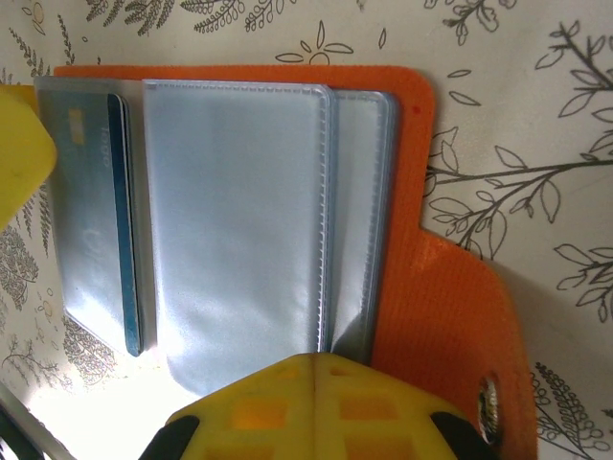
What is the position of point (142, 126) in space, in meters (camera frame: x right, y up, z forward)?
(-0.049, 0.031, 0.110)

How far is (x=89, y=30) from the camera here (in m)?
0.126

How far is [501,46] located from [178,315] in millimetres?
105

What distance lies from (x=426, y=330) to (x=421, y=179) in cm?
3.1

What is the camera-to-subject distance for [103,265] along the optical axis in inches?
5.29

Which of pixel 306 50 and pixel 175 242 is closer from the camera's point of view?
pixel 306 50

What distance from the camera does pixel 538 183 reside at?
0.207 ft

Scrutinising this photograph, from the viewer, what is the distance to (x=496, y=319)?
6.9cm

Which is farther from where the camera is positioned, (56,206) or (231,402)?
(56,206)

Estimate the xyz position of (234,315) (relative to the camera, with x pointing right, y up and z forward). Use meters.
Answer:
(-0.020, -0.023, 0.100)

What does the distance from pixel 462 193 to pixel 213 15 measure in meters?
0.076

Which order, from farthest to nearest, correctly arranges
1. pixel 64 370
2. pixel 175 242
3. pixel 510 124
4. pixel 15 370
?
1. pixel 15 370
2. pixel 64 370
3. pixel 175 242
4. pixel 510 124

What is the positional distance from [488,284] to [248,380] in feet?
0.166

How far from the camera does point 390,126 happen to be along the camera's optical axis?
0.232 ft

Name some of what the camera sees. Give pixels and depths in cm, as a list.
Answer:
- grey-blue sleeves (235,211): 9.1 cm

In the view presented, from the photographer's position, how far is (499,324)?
0.068 metres

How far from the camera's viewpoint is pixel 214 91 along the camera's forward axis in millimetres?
86

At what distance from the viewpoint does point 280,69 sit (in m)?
0.086
